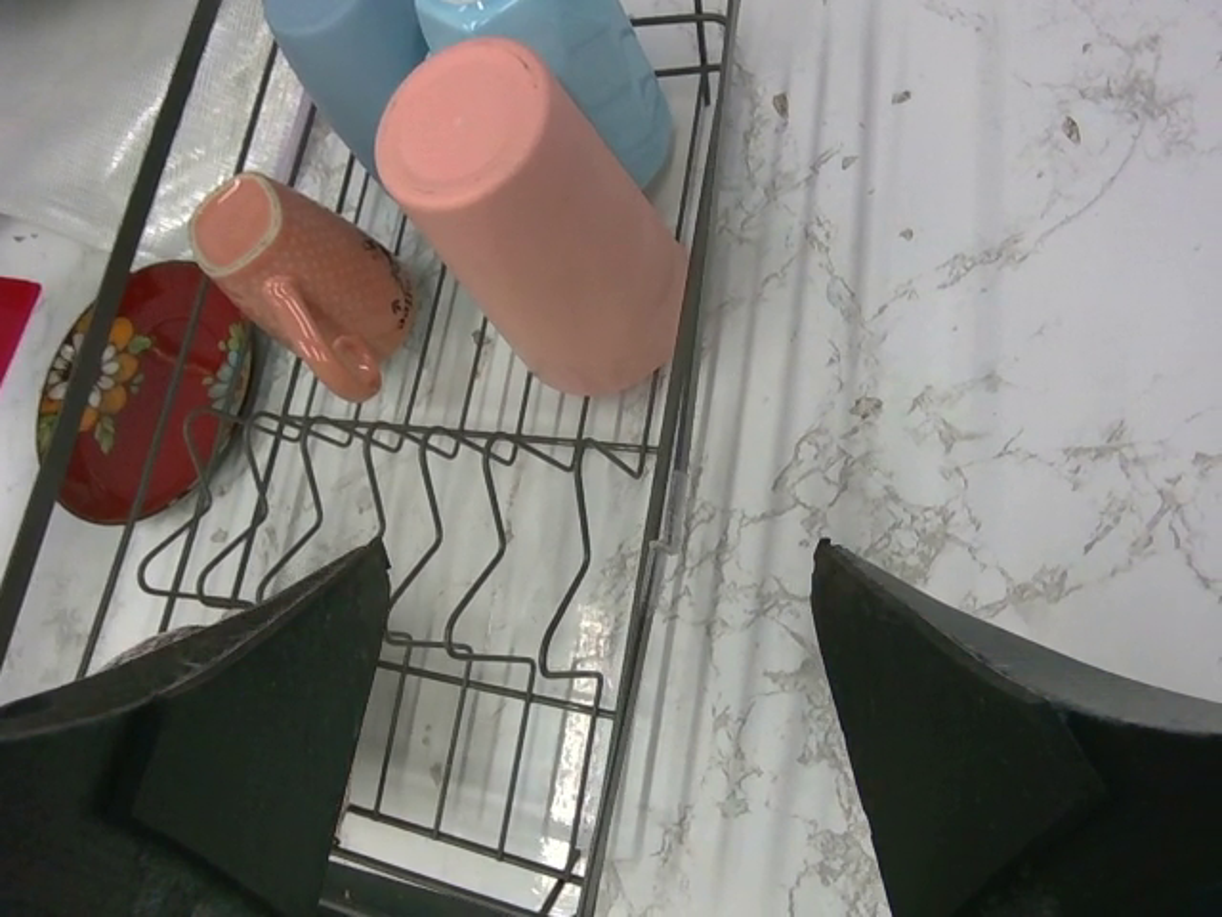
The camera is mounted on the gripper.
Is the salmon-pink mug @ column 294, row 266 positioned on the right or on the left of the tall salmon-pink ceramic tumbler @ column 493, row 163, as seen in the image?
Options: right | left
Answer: left
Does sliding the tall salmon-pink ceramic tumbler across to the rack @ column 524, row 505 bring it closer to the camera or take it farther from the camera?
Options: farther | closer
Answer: farther
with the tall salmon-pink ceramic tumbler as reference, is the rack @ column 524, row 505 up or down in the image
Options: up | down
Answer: down
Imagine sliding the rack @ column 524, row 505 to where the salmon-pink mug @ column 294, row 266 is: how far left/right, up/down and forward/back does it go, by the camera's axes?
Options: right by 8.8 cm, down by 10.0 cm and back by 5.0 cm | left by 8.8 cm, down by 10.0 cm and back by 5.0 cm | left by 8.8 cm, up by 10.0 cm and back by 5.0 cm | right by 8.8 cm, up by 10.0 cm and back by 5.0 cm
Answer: left by 8.8 cm, up by 10.0 cm and back by 5.0 cm
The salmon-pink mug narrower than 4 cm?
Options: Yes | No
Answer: No
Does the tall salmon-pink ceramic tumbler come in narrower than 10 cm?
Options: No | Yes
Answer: Yes
